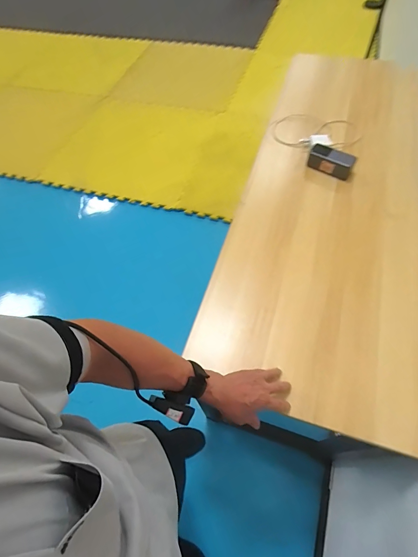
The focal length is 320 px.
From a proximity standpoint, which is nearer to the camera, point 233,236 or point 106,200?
point 233,236

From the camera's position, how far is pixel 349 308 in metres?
0.73

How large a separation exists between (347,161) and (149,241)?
137.8 cm

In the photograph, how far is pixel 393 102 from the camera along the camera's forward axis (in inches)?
46.39

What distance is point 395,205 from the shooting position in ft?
2.90

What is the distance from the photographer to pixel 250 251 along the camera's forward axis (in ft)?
2.61

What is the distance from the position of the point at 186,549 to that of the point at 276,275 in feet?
3.34

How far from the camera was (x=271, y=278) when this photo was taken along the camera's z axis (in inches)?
29.93

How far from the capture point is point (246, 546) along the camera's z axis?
109.0cm

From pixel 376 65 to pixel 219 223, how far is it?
3.351 ft

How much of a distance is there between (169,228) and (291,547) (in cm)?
156.1

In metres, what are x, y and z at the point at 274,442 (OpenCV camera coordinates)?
(0.252, 0.637, 1.221)

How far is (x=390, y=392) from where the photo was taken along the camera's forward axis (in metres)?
0.62

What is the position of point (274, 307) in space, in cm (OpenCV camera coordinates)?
(15.1, 6.6, 72.6)

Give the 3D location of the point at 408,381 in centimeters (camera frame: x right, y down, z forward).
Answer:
(40.1, 20.7, 63.4)

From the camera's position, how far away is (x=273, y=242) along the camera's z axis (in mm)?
806

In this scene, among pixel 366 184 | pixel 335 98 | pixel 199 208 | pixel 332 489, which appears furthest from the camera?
pixel 199 208

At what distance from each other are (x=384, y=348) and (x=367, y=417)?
0.16 m

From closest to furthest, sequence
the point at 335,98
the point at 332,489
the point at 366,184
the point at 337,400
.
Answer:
the point at 337,400 → the point at 366,184 → the point at 332,489 → the point at 335,98

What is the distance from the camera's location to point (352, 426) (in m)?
0.59

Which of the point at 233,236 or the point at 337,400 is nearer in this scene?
the point at 337,400

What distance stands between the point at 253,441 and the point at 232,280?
806mm

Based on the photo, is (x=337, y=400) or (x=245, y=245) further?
(x=245, y=245)
